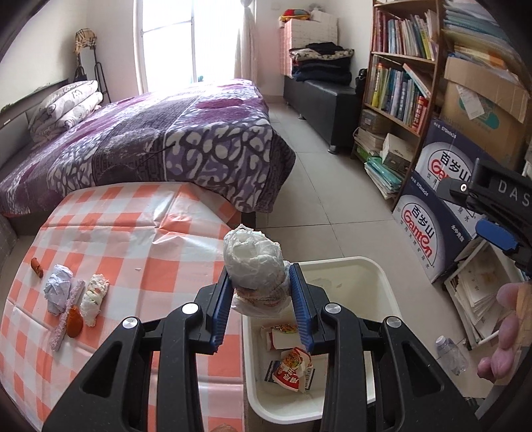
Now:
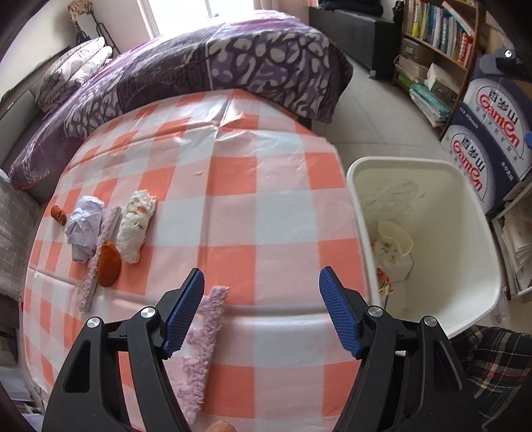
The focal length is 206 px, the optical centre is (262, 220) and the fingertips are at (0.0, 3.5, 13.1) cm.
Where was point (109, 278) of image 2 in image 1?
[73, 332]
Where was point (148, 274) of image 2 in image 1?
[100, 336]
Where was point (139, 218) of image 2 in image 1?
[95, 296]
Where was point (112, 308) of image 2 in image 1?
[75, 353]
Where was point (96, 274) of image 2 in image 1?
[65, 327]
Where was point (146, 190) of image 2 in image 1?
[102, 275]
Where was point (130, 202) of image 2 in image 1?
[90, 282]
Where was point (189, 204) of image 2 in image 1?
[129, 293]
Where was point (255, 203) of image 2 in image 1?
[171, 300]
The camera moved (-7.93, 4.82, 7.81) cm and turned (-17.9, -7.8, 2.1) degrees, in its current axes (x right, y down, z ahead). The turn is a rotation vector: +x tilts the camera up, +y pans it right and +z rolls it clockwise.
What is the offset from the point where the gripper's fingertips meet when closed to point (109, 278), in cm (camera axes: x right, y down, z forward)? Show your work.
Match in image 1: (73, 332)
Lens distortion: too large to triangulate
Estimated depth ≈ 17.8 cm
Right of the camera ≈ -17.3 cm
Down from the camera ≈ 6.6 cm
Offset = (right, down, depth) − fingertips = (-17.3, 6.6, 17.8) − (0.0, 3.5, 13.1) = (-17.3, 3.1, 4.7) cm
Between the fingers? no
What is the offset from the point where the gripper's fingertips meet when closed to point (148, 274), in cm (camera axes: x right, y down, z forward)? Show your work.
Match in image 1: (100, 336)
Lens distortion: too large to triangulate
Estimated depth ≈ 18.5 cm
Right of the camera ≈ -11.8 cm
Down from the camera ≈ 5.7 cm
Offset = (right, down, depth) − fingertips = (-11.8, 5.7, 18.5) − (0.0, 3.5, 13.1) = (-11.8, 2.2, 5.4) cm
Between the fingers? no
